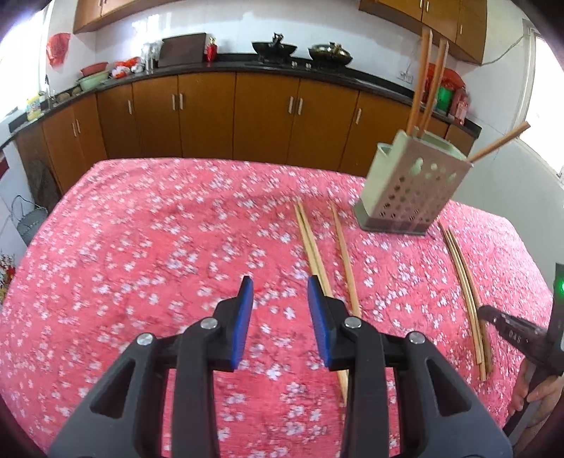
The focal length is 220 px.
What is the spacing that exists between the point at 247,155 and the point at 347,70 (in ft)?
3.84

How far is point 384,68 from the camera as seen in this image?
136.8 centimetres

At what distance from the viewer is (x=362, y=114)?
1214mm

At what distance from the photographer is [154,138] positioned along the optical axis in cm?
130.2

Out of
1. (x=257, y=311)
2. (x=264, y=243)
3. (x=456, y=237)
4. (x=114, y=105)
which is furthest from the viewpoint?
(x=114, y=105)

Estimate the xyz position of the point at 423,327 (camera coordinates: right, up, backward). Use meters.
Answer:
(0.158, -0.108, -0.184)

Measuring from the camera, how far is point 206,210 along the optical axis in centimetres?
26.9

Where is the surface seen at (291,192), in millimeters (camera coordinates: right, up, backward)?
(15, 56, -319)

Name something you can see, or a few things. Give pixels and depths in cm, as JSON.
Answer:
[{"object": "dark counter", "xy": [229, 65], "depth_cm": 105.6}, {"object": "perforated utensil holder", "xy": [409, 186], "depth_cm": 23.2}, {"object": "pink floral tablecloth", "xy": [140, 246], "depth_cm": 21.2}]

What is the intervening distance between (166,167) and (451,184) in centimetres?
45.1

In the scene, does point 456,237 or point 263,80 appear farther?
point 263,80

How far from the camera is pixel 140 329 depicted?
0.489 feet

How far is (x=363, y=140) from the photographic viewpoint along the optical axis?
134.7 centimetres

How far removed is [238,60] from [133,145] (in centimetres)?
108.3

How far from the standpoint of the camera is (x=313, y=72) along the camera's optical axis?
1059 mm

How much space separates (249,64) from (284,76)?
0.938ft

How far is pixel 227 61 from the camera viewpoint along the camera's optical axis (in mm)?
1257

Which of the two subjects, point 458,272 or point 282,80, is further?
point 282,80
